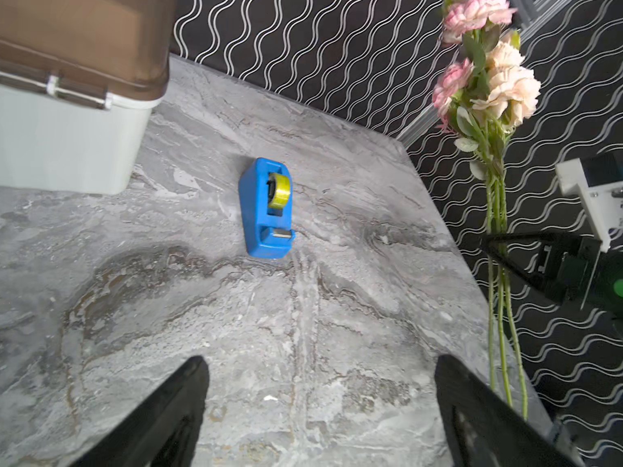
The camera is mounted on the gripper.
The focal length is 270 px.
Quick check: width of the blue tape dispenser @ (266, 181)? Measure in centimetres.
It measures about 6 centimetres.
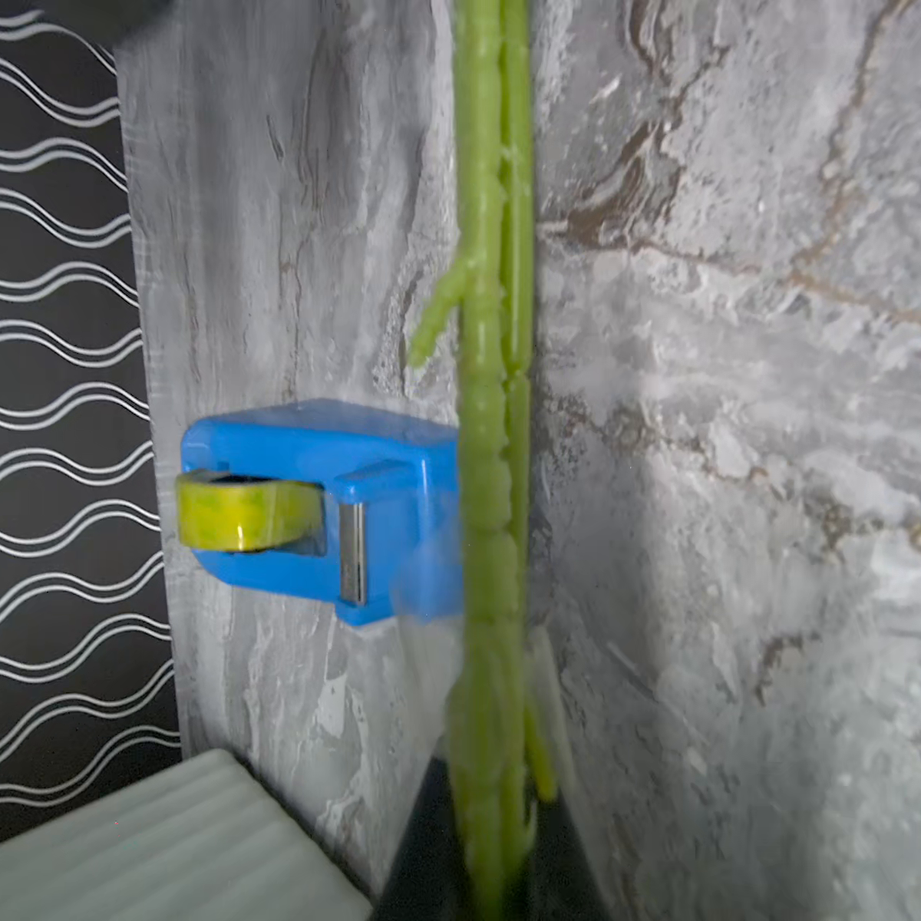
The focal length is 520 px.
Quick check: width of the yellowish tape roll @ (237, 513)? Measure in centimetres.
It measures about 2 centimetres.
